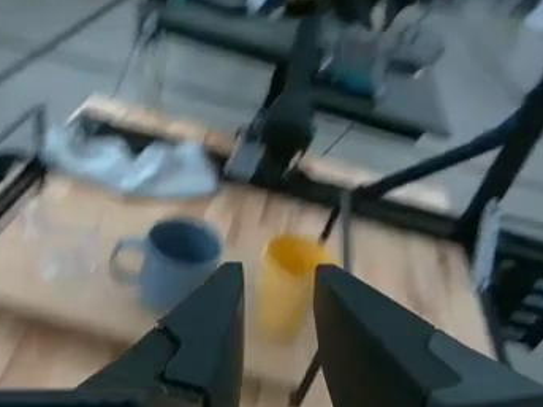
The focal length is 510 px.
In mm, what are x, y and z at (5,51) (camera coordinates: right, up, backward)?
(-1464, 836, -2693)

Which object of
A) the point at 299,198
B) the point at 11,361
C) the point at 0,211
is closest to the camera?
the point at 11,361

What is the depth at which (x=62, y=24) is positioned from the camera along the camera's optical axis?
3.096 metres

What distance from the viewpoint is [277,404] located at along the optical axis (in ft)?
1.763

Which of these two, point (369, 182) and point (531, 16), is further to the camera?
point (531, 16)

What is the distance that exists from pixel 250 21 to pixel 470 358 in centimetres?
124.8

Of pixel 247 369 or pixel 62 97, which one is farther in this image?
pixel 62 97

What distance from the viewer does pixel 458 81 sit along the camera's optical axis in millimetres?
3596

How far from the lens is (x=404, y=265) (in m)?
0.762

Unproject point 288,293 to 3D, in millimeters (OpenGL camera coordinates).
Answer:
(18, -97, -557)

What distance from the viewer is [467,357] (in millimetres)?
68

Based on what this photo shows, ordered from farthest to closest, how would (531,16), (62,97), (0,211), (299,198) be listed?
(531,16) → (62,97) → (299,198) → (0,211)

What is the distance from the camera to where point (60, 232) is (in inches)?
25.31

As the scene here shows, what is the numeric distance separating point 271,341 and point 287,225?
0.251 metres

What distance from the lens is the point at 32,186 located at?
2.361 feet

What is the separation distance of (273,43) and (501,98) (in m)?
2.816

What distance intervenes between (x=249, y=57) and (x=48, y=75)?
1.879m

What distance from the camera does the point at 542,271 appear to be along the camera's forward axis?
967 millimetres

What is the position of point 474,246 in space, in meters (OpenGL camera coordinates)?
(0.323, -0.068, -0.847)

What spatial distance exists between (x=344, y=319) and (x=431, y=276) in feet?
2.339

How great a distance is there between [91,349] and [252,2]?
1010 millimetres

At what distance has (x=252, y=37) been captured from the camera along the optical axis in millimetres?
1157

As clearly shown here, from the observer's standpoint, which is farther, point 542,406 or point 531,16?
point 531,16
